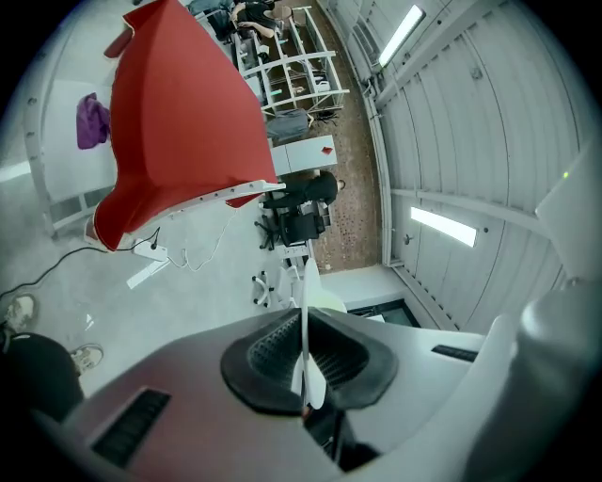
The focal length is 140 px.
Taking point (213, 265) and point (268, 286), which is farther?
point (268, 286)

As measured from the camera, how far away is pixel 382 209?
8.214ft

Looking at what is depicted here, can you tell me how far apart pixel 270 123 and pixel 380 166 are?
2003mm

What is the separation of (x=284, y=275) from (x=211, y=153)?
1.52 m

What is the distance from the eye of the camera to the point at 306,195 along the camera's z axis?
6.539 feet

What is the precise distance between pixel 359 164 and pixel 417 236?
167.2 centimetres

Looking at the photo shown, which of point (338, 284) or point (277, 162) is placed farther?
point (338, 284)

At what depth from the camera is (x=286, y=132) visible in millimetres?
1964

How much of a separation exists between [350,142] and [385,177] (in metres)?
0.92

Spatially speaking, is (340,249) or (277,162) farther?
(340,249)

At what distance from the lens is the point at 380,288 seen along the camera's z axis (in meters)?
2.40

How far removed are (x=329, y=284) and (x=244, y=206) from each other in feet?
7.18

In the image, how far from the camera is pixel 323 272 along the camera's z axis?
317.3 cm

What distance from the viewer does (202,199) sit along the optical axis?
0.35m

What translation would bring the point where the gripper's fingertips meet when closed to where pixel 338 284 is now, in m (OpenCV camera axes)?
(0.802, 0.862, 2.657)

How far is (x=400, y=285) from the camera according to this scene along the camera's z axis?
7.552ft

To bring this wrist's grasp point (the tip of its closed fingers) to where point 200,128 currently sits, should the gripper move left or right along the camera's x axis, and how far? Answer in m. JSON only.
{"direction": "left", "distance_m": 0.187}

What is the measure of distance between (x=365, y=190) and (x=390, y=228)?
0.87m

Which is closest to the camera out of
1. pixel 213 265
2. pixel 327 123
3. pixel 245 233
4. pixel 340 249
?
pixel 213 265

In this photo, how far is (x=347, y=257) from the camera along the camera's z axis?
3.02m

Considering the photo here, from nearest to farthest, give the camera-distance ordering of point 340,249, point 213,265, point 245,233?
point 213,265, point 245,233, point 340,249

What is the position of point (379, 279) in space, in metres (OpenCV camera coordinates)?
(1.656, 0.802, 2.622)

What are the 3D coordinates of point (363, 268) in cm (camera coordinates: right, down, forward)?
(148.3, 65.8, 303.7)

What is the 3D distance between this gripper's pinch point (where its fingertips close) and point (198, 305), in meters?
1.02

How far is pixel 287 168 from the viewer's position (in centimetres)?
205.6

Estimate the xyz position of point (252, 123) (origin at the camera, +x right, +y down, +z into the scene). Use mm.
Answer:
(-183, -466, 463)

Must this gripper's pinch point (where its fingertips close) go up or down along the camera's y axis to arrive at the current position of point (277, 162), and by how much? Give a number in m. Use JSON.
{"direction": "up", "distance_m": 1.254}
